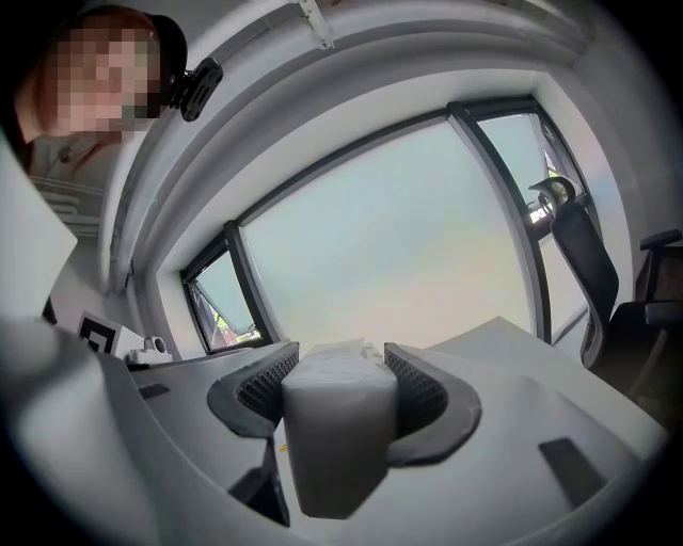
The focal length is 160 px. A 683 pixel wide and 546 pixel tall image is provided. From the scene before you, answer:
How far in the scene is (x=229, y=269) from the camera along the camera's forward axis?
3.833ft

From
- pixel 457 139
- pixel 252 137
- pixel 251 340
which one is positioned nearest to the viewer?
pixel 252 137

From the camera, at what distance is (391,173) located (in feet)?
2.68

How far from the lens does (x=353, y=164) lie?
0.86 m

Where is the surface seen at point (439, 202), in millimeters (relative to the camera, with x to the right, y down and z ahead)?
(525, -369, 763)

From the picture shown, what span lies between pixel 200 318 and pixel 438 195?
2135 mm

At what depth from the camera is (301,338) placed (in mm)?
1022

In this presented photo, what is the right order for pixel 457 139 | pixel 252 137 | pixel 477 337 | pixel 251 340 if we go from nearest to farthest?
pixel 477 337 → pixel 252 137 → pixel 457 139 → pixel 251 340

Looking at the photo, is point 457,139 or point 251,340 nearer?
point 457,139

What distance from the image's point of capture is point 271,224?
102.5 centimetres

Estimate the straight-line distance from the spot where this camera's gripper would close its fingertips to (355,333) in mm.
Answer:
886

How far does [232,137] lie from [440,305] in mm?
1459

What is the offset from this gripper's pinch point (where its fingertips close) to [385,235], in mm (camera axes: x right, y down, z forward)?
(242, -242, 744)

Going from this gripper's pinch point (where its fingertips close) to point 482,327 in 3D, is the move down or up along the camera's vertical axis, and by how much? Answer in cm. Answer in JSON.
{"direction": "down", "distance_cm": 14.0}

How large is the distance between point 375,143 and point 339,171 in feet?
0.87

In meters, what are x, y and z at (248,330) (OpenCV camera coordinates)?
(-0.948, 0.606, 1.430)

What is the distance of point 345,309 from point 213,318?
4.831ft

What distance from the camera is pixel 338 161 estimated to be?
846 mm

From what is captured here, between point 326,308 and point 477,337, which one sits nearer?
point 477,337

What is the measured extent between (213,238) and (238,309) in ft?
2.23

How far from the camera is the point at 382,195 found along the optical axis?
33.04 inches

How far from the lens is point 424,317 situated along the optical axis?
82.3cm

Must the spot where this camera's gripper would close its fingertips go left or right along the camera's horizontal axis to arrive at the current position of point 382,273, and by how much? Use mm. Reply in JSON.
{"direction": "right", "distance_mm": 226}

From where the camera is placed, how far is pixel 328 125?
0.60 m

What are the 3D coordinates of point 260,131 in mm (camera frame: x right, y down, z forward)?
(-401, -680, 597)

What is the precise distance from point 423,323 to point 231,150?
4.689ft

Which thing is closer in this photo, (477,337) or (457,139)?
(477,337)
